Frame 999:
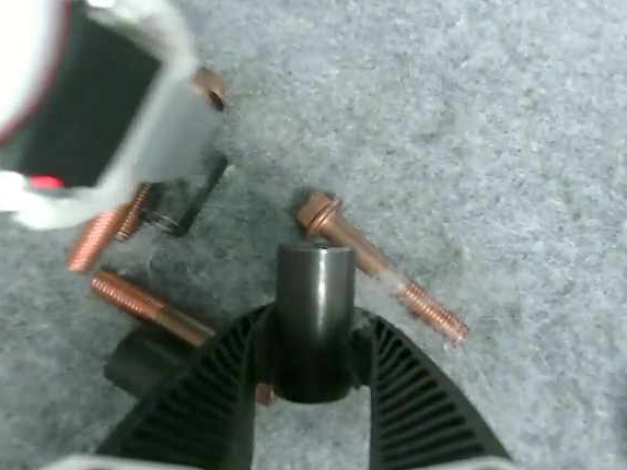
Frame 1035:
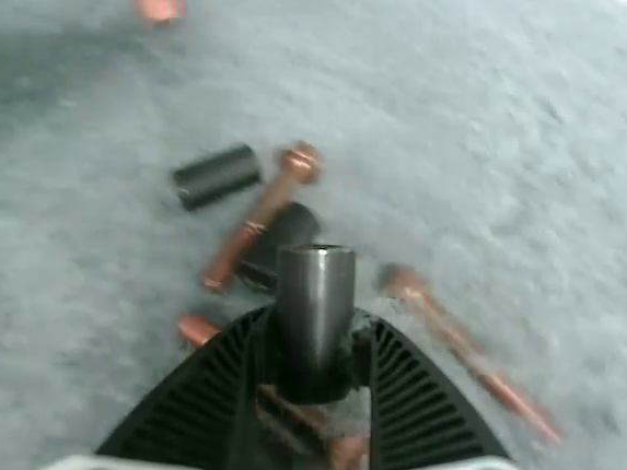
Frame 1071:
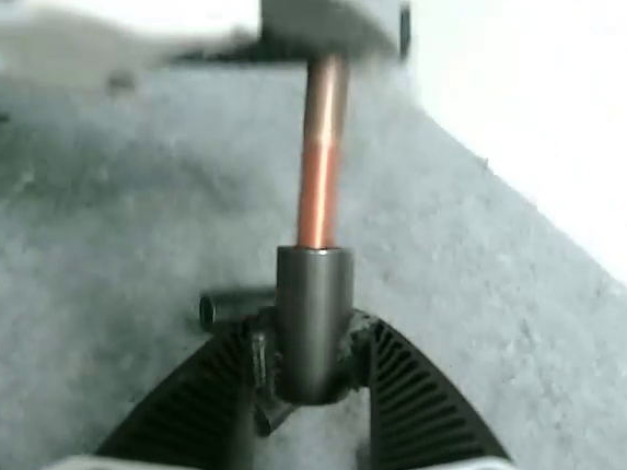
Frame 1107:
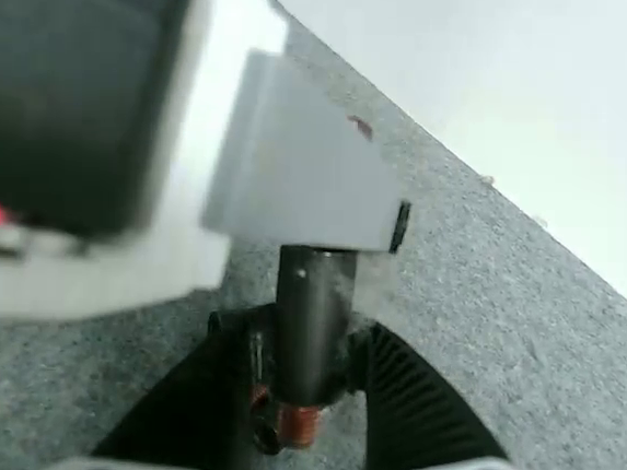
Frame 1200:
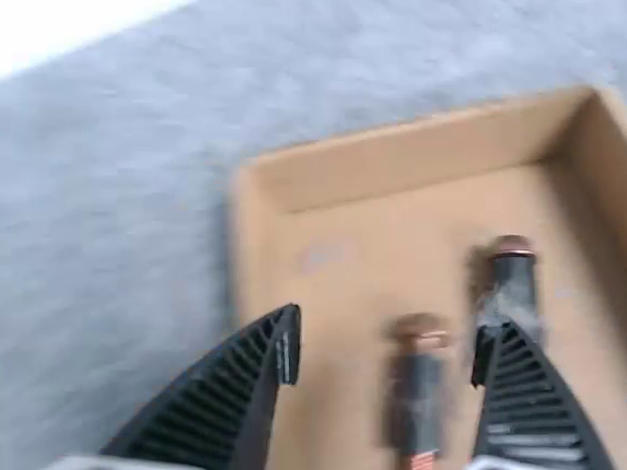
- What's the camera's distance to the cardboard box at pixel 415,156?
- 21.5 centimeters
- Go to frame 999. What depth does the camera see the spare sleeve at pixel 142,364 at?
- 14.8 centimeters
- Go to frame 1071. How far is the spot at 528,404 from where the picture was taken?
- 25.2 centimeters
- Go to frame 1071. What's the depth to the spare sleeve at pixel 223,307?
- 21.2 centimeters
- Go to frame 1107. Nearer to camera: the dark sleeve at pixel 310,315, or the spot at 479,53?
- the dark sleeve at pixel 310,315
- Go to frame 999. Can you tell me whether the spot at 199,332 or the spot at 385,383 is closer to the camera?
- the spot at 385,383
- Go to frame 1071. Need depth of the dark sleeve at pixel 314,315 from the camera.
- 11.5 centimeters
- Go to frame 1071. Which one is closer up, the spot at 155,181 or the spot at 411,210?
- the spot at 155,181
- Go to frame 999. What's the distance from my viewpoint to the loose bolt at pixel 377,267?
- 17.1 centimeters
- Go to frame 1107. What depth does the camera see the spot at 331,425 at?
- 20.5 centimeters
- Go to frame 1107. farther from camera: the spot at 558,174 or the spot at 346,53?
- the spot at 346,53
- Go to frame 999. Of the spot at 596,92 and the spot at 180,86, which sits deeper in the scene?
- the spot at 596,92
